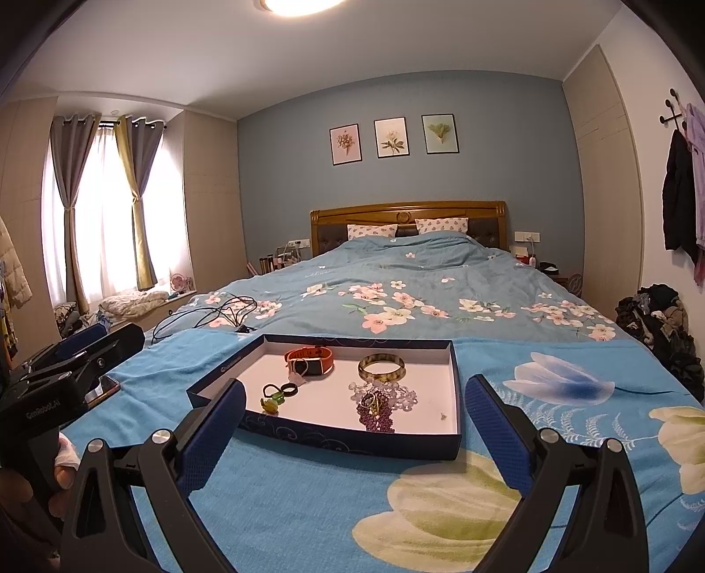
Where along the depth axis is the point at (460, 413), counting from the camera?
22.4 centimeters

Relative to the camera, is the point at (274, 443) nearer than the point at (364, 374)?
yep

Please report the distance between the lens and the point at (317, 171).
243.2 centimeters

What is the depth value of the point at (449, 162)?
203.7 centimeters

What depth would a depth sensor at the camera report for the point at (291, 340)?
42.1 centimeters

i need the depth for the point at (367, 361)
37.4 centimeters

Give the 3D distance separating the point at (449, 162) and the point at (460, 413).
238.3 centimeters

